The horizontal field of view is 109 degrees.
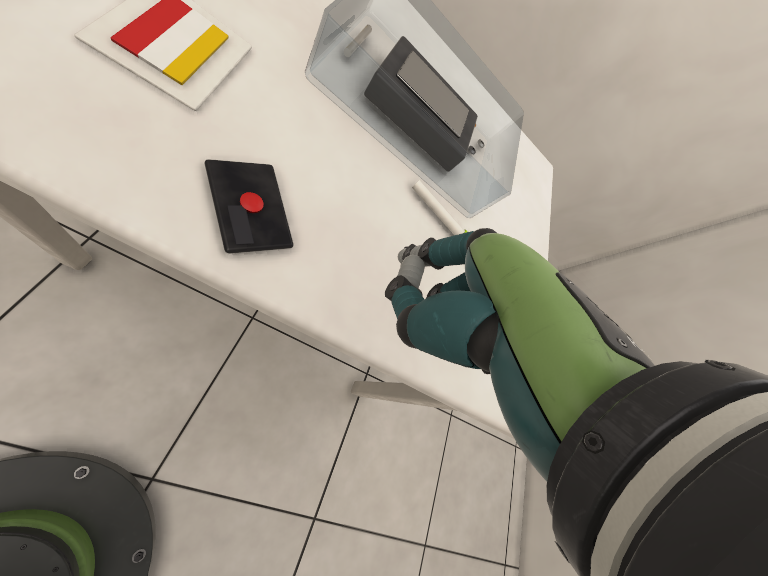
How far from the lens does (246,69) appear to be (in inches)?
15.61

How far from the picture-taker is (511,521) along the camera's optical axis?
1.349 m

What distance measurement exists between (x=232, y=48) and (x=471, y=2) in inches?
42.71

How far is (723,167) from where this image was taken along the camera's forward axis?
117.3 cm

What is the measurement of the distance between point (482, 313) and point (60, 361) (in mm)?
1084

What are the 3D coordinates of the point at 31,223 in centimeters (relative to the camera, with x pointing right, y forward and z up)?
(-70.3, 54.8, 12.9)

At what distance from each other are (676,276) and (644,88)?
36.30 inches

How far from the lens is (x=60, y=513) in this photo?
622 millimetres

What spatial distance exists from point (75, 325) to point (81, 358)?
9.1 centimetres

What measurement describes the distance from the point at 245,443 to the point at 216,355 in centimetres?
29.4

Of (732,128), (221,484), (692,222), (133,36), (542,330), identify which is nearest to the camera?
(542,330)

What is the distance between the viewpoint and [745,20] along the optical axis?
0.850 meters

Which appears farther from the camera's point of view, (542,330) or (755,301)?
(755,301)

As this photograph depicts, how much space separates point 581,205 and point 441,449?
147.7cm

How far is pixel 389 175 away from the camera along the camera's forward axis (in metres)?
0.495

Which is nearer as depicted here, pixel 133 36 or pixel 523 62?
pixel 133 36

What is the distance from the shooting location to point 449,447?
4.170 feet

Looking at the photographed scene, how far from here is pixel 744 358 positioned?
1074mm

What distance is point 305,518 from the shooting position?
2.967 ft

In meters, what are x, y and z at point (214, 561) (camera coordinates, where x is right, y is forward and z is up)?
(-0.472, 0.766, -0.762)

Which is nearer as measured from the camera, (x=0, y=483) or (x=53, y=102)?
(x=53, y=102)

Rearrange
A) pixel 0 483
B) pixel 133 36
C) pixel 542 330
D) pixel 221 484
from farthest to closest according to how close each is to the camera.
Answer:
1. pixel 221 484
2. pixel 0 483
3. pixel 133 36
4. pixel 542 330

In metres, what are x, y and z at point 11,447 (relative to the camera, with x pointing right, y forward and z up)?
(-0.865, 0.638, -0.370)
